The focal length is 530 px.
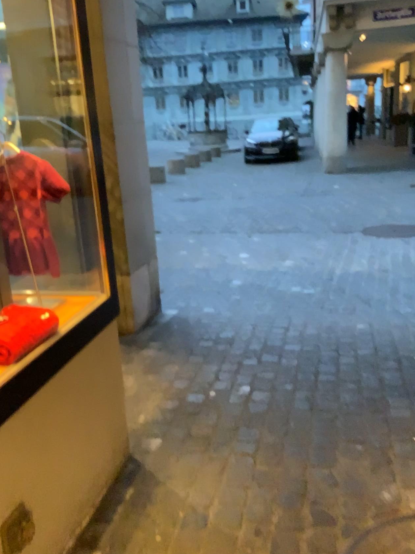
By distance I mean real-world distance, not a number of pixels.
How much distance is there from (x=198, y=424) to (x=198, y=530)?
0.63 meters

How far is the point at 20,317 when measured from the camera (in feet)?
5.09

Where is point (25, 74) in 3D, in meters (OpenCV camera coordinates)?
(-1.06, -1.18, 3.06)

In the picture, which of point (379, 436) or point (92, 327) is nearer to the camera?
point (92, 327)

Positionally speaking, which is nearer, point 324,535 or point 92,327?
point 324,535

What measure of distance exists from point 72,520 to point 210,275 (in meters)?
3.00

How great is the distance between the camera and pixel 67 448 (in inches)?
66.5

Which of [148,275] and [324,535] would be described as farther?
[148,275]

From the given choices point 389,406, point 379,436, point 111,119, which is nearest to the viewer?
point 379,436

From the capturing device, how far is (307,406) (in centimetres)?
241

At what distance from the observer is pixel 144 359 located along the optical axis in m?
3.01

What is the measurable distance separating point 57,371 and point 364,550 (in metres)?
1.07

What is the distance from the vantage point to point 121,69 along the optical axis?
2.99 metres

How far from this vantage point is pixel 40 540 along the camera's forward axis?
5.10 ft

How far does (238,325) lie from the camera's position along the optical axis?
344 cm

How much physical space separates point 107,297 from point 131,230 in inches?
67.4

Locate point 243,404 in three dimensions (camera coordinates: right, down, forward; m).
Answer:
(0.17, 0.59, 2.47)

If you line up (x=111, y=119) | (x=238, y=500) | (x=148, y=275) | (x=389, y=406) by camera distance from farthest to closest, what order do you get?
1. (x=148, y=275)
2. (x=111, y=119)
3. (x=389, y=406)
4. (x=238, y=500)

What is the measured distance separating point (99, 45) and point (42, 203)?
1351 mm

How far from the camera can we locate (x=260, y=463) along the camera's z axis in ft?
6.70

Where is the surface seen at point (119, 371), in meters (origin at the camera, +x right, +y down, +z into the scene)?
(-0.34, 0.37, 2.08)

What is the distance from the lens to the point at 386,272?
4.42m

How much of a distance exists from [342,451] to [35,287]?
1347mm
